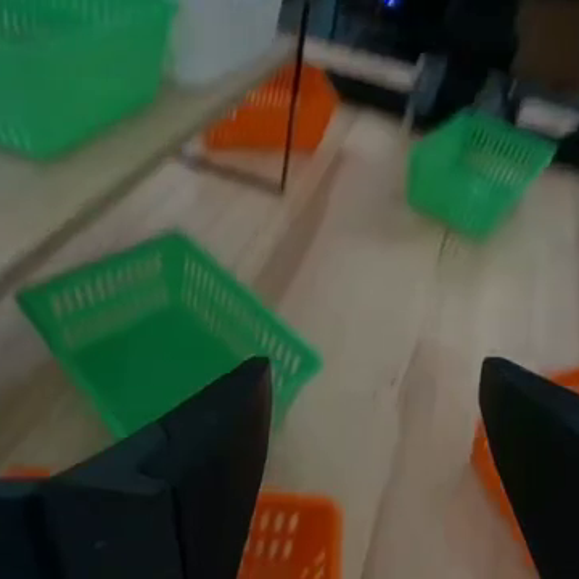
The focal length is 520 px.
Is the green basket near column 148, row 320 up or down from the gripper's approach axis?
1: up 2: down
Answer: 2: down
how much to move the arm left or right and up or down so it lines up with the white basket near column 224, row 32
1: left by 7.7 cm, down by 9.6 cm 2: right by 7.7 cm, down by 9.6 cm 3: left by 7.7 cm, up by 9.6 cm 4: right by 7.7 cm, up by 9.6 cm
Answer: 3: left by 7.7 cm, up by 9.6 cm
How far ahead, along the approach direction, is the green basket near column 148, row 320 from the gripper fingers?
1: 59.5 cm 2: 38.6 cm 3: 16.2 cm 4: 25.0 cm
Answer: 4: 25.0 cm
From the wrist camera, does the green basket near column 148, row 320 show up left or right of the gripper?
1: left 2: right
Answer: 1: left
